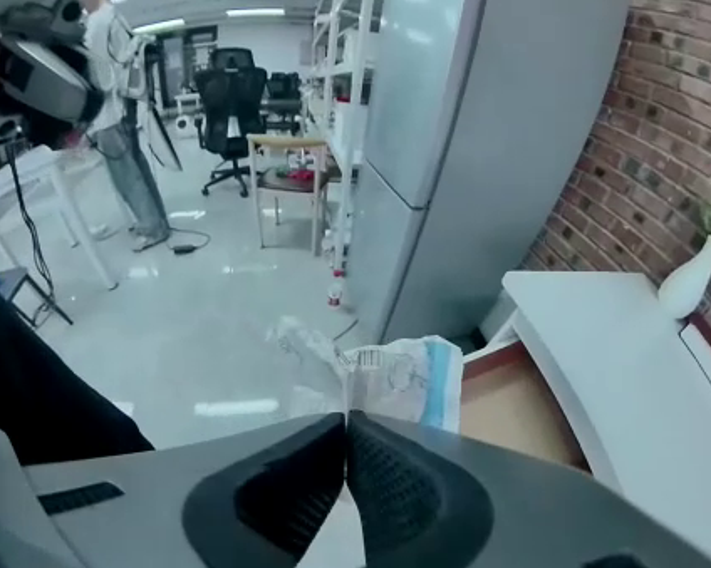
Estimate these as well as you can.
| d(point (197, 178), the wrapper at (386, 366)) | 307.0 cm |
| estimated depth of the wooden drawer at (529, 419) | 44.4 cm |
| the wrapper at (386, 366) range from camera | 13.2 cm |
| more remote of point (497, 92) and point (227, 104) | point (227, 104) |
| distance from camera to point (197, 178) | 236.7 cm |
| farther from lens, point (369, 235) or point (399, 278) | point (369, 235) |
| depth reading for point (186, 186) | 220.5 cm |
